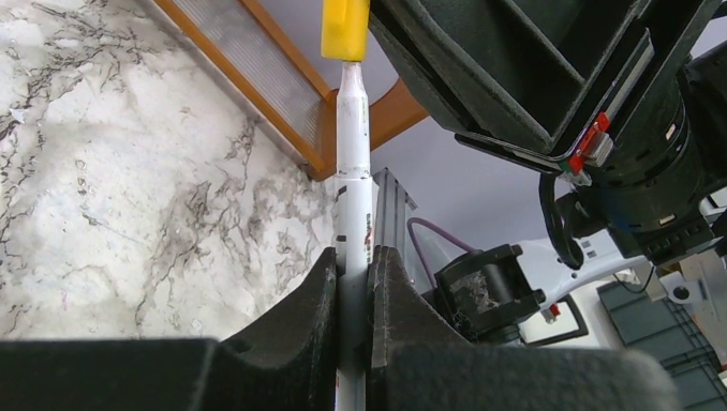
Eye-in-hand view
**is the yellow cap @ (345, 1) further away than 0.05 metres from cam
[a] No [b] Yes**
b

**is the white pen @ (354, 151) further away than 0.078 metres from cam
[a] No [b] Yes**
b

**is pixel (218, 115) further away than 0.5 metres from cam
[a] No [b] Yes**
a

**is pixel (435, 322) further away than 0.12 metres from cam
[a] No [b] Yes**
a

